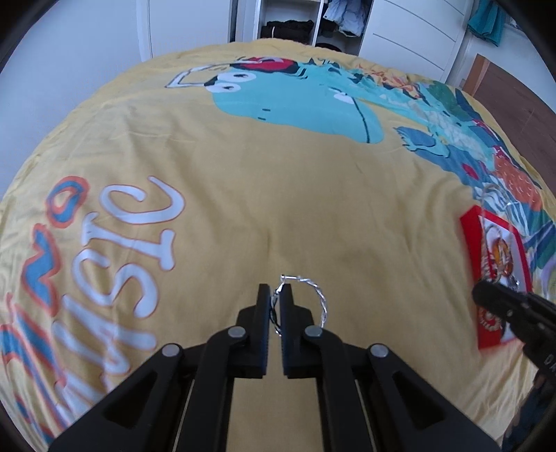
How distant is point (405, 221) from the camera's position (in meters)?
0.218

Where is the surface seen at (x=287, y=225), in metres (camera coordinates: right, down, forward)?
(0.012, -0.008, 0.198)

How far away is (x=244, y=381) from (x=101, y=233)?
189 mm

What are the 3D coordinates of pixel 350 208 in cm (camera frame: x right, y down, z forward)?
(8.0, -2.8, 21.6)

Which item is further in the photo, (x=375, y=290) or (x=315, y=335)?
(x=375, y=290)

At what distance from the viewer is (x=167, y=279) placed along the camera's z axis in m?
0.159

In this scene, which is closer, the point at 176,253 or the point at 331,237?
the point at 176,253

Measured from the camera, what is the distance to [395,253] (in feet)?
0.640

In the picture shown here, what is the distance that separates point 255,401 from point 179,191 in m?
0.203

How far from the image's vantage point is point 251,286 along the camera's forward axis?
0.167 meters

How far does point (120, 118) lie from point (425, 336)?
54.4cm

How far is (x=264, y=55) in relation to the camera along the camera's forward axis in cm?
52.4

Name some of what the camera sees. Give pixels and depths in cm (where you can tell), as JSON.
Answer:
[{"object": "silver twisted hoop earring", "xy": [318, 298]}, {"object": "yellow bedspread", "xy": [261, 181], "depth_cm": 22.1}, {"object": "open wardrobe", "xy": [288, 21]}]

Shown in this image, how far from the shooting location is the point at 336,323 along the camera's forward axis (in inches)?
6.18

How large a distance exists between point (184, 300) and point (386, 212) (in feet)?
0.737

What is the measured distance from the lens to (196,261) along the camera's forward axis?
0.562 feet

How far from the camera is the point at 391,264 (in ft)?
0.620

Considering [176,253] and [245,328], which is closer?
[245,328]
